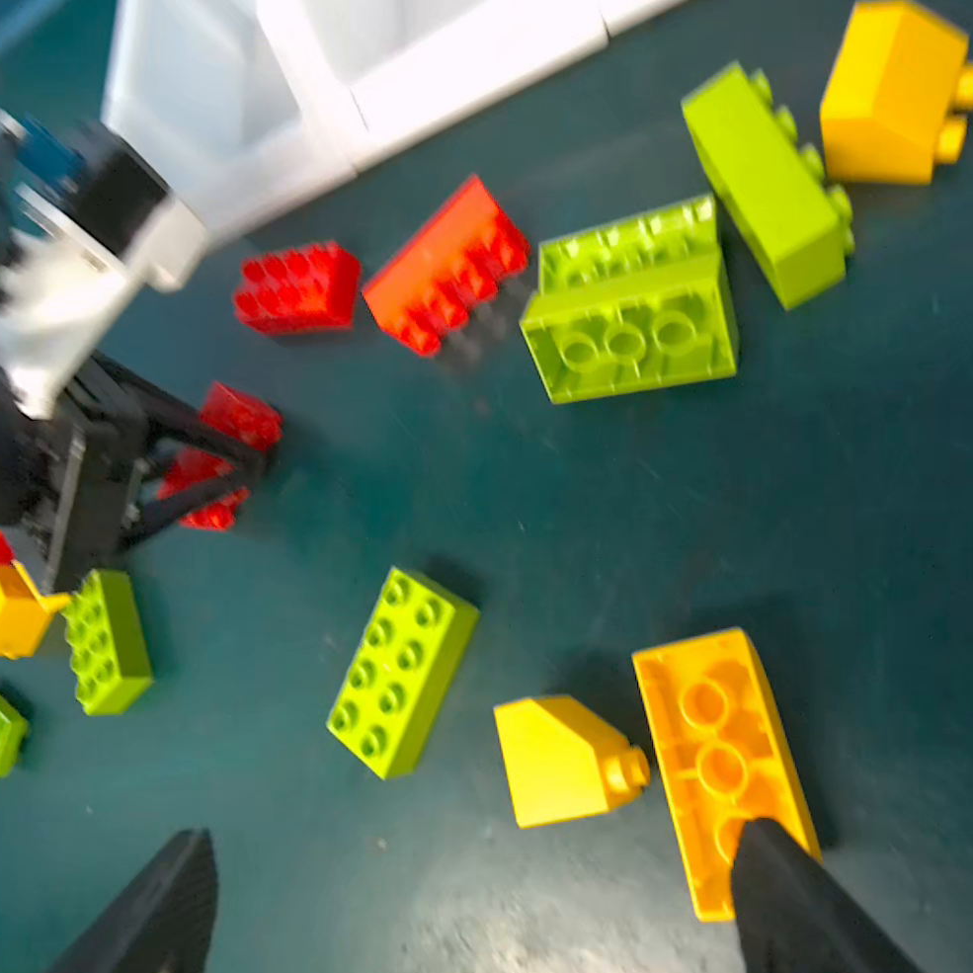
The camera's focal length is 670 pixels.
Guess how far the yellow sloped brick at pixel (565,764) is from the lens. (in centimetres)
roughly 19.2 cm
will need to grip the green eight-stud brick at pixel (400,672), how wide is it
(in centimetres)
roughly 3.7 cm
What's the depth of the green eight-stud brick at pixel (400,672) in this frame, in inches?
roughly 9.6 in
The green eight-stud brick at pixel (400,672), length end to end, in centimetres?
roughly 6.7 cm
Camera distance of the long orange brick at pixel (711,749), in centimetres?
roughly 18.1 cm
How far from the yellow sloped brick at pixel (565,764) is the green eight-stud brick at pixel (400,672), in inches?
roughly 2.9 in
